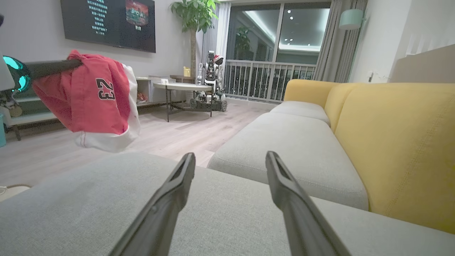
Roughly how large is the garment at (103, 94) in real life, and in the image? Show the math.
Actual size: about 15.5 cm
Endpoints: (65, 126), (132, 72)
Size in pixels = sqrt((132 - 65)^2 + (126 - 72)^2) = 86 px
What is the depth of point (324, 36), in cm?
316.9
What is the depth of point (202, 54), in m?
3.738
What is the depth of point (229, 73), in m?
4.319
